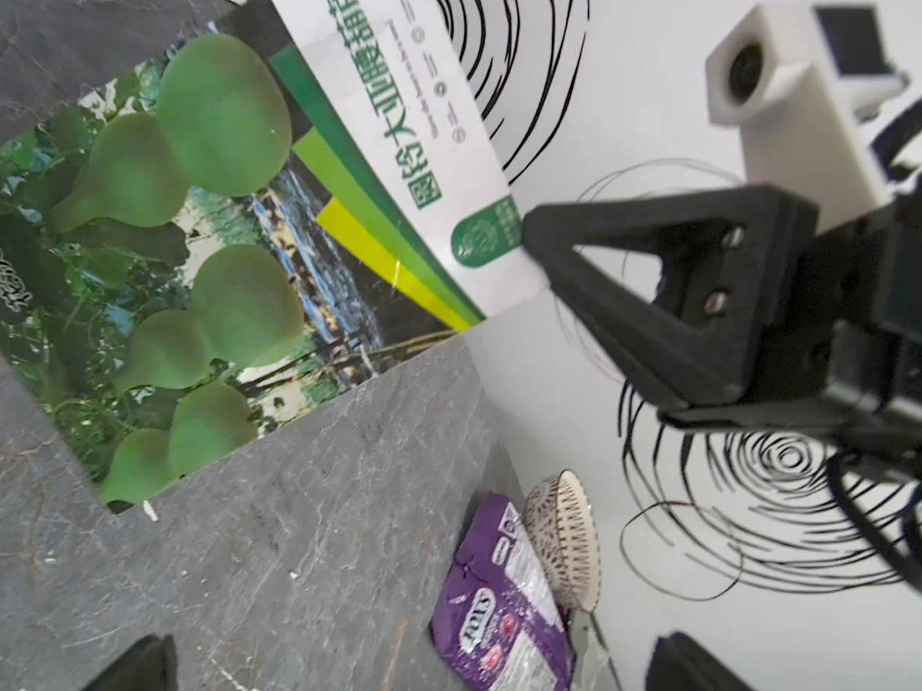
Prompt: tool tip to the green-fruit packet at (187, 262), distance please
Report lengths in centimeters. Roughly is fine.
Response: approximately 12 cm

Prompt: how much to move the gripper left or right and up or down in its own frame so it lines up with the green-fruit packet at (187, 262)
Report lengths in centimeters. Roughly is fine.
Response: 7 cm left; 4 cm up

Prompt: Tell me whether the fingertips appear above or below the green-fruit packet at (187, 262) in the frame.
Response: below

